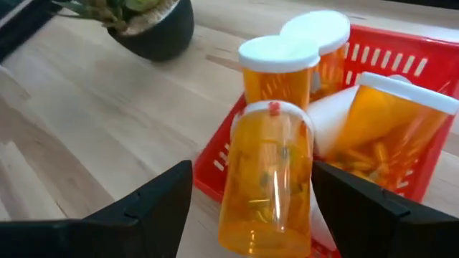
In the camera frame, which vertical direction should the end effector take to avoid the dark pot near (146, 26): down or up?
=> down
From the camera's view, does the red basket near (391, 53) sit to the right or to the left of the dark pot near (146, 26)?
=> right
